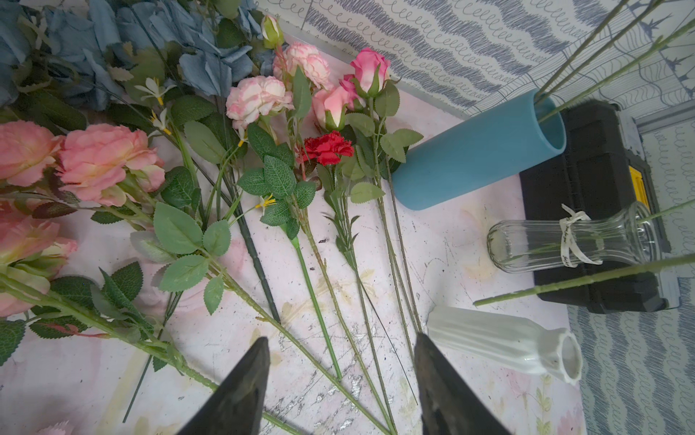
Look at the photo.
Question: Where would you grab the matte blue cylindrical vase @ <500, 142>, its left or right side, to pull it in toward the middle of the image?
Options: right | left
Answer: left

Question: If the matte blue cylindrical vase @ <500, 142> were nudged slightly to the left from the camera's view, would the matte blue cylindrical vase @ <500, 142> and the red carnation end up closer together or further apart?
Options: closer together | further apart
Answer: closer together

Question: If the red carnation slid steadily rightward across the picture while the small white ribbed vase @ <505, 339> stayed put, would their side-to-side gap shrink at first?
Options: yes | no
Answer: yes

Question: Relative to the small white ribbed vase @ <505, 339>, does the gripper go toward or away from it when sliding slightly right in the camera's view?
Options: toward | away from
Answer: toward

